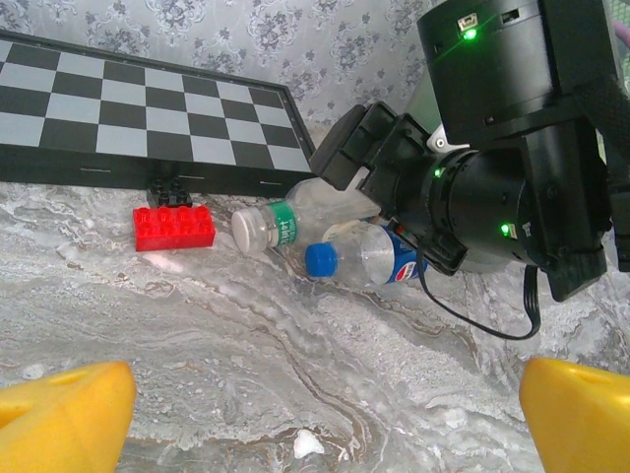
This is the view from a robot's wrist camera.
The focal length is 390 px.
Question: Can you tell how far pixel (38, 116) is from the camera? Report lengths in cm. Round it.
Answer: 32 centimeters

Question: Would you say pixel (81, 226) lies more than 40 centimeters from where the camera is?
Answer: no

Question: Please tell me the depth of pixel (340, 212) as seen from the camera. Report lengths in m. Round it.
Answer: 0.37 meters

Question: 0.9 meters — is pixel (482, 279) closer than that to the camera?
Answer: yes

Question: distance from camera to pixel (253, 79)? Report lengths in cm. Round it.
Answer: 53 centimeters

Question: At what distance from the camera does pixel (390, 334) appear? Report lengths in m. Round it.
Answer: 0.35 meters

